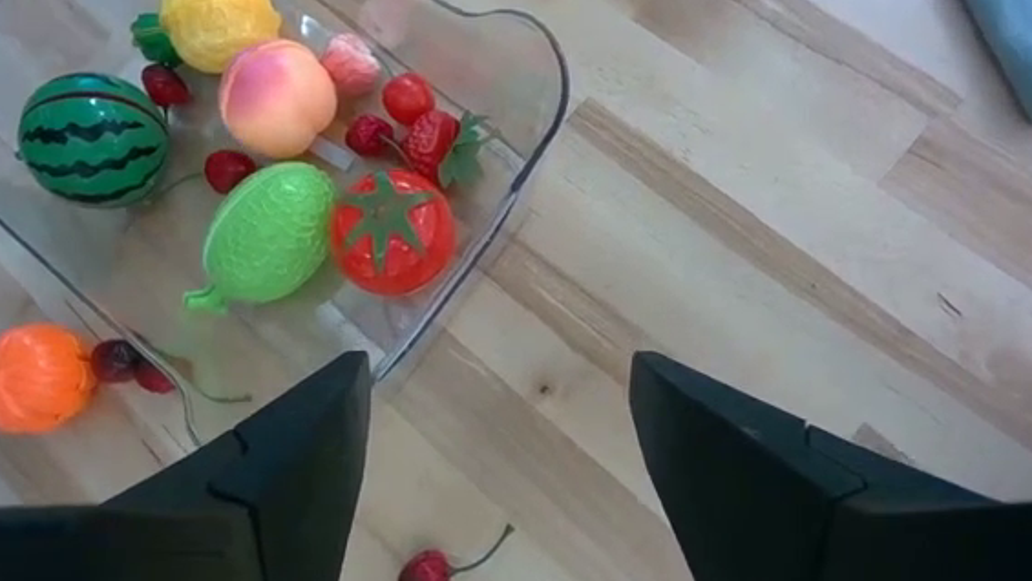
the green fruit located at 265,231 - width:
2.0 inches
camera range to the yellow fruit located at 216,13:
10.9 inches
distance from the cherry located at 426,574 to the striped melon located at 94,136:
9.5 inches
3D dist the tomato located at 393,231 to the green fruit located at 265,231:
2.3 inches
